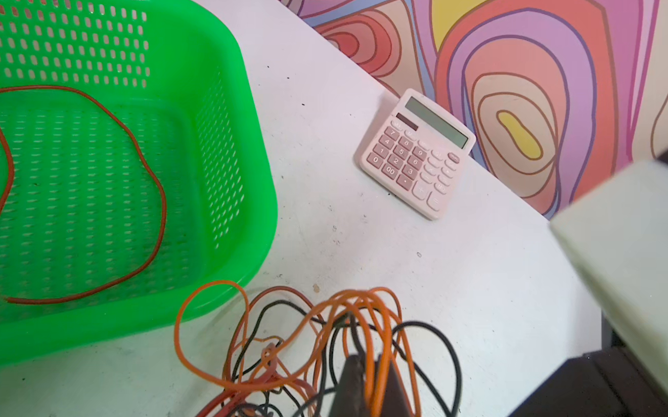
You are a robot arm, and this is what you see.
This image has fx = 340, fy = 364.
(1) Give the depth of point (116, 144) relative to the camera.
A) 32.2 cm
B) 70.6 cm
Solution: A
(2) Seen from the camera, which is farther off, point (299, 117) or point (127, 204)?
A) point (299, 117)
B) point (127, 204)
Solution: A
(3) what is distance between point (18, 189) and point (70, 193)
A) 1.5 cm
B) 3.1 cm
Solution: B
